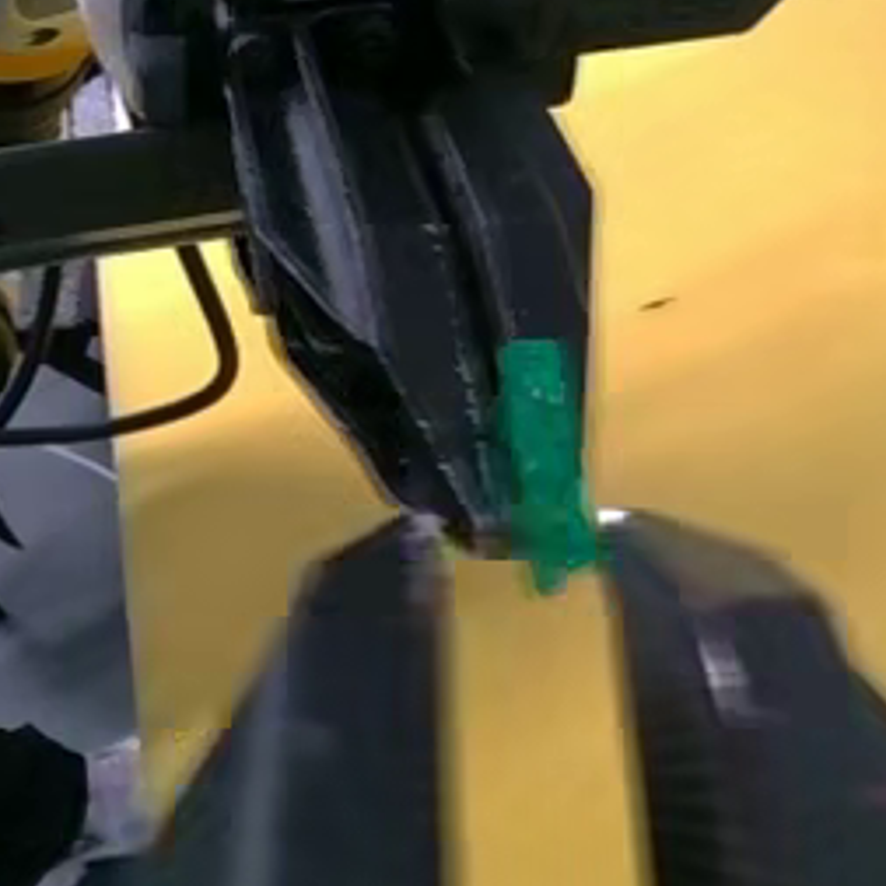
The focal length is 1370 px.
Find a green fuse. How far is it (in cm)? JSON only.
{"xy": [551, 516], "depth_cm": 10.8}
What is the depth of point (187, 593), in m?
0.378
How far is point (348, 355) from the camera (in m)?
0.125
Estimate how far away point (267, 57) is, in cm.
14.9
